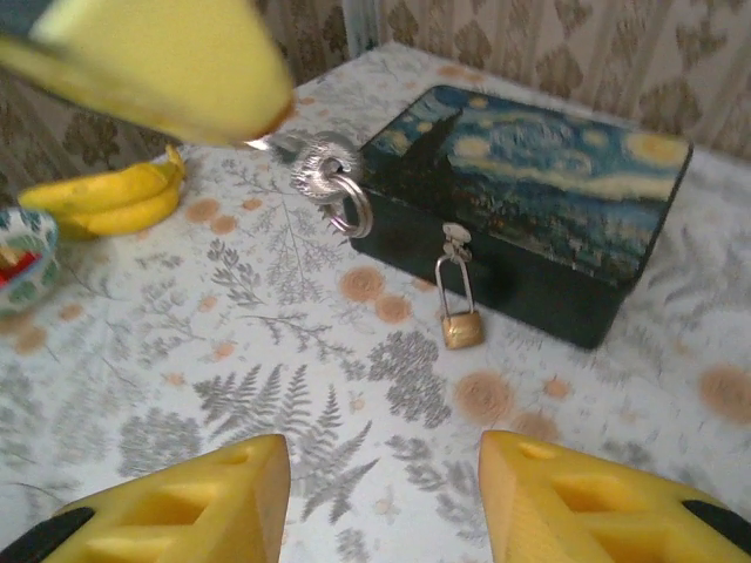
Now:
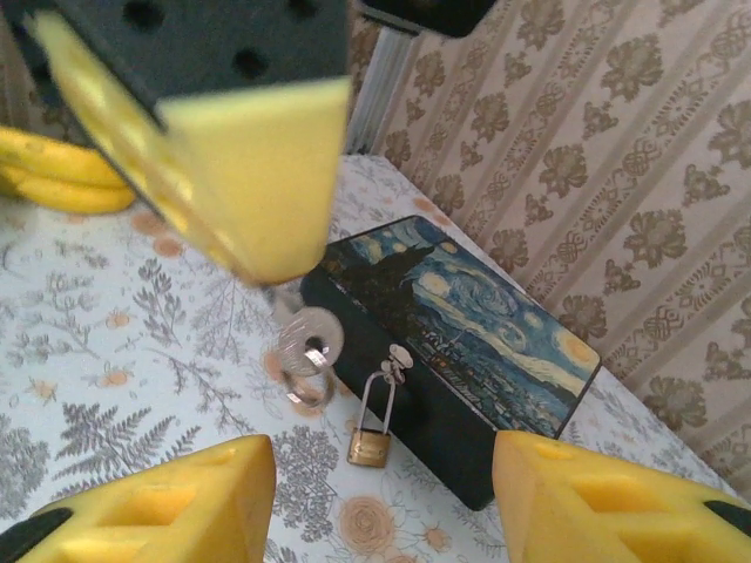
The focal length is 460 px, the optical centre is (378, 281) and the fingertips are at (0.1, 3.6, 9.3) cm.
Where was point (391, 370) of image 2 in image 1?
[454, 250]
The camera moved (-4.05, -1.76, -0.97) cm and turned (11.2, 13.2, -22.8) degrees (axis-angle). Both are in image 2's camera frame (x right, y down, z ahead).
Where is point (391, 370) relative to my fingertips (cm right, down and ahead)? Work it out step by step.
Same point in image 1: (454, 250)
Lens distortion: small
Corrected for the turn = (454, 250) rotated by (-11.2, -13.2, 22.8) degrees = (338, 349)
Shift in x = 338 - 391 = -53 px
Pixels from centre = 338 - 378 = -40 px
Depth = (focal length · move right - pixels from centre · move ahead) / shift = (460 · (-4.05) - (-40) · (-0.97)) / (-53) = (-1863 - 38.8) / (-53) = -1901.8 / (-53) = 35.9 cm
Right of the camera = (x - centre x) · depth / focal length = (391 - 378) · 35.9 / 460 = 1.0 cm
Down from the camera = (y - centre y) · depth / focal length = (370 - 281) · 35.9 / 460 = 6.9 cm
Offset = (right, down, depth) - fingertips = (1.0, 6.9, 35.9) - (0.1, 3.6, 9.3) = (0.9, 3.3, 26.6) cm
Is that point where the fingertips would close? no
